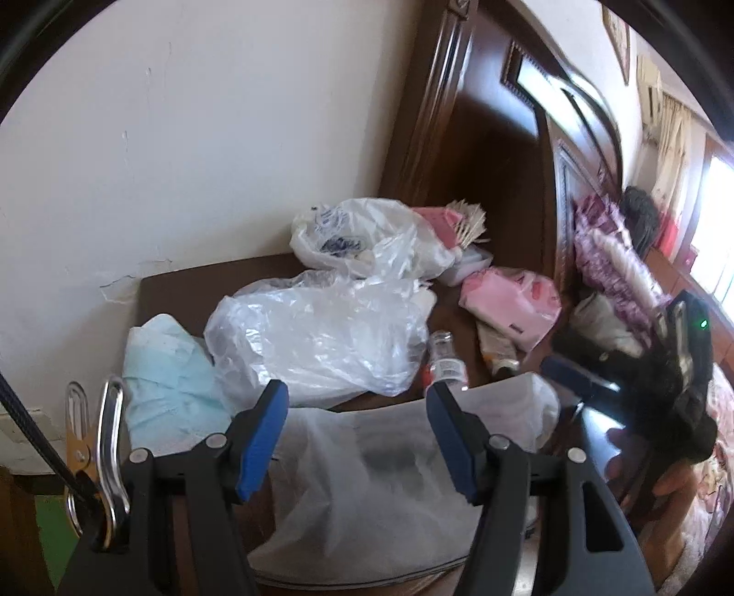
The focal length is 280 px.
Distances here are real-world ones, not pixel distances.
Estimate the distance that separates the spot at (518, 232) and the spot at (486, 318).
About 18.2 centimeters
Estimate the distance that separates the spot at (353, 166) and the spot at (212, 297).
About 22.1 centimeters
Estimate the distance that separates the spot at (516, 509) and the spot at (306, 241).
About 25.7 centimeters
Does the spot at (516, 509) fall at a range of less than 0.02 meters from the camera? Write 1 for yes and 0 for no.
0
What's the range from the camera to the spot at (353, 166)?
About 31.1 centimeters
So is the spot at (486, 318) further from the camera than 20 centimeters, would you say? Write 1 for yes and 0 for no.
1
